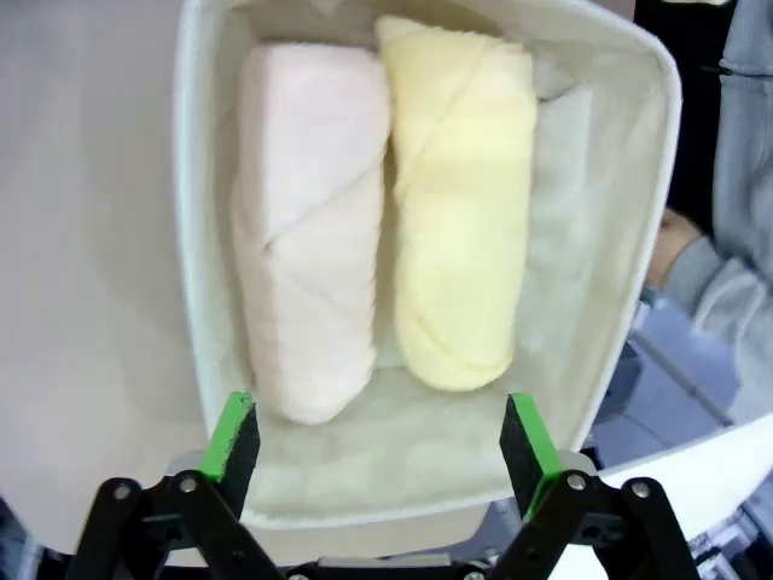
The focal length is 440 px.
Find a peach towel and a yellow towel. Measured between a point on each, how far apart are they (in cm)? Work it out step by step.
Peach towel: pixel (307, 228), depth ≈ 19.9 cm
Yellow towel: pixel (460, 204), depth ≈ 21.7 cm
Gap across the image ≈ 7.6 cm
Depth gap = 21.7 − 19.9 = 1.8 cm
Total distance = √(gap across the image² + depth gap²) = √(7.6² + 1.8²) = 7.8 cm
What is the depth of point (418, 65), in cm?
18.6
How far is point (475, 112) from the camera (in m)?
0.192
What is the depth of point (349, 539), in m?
0.453
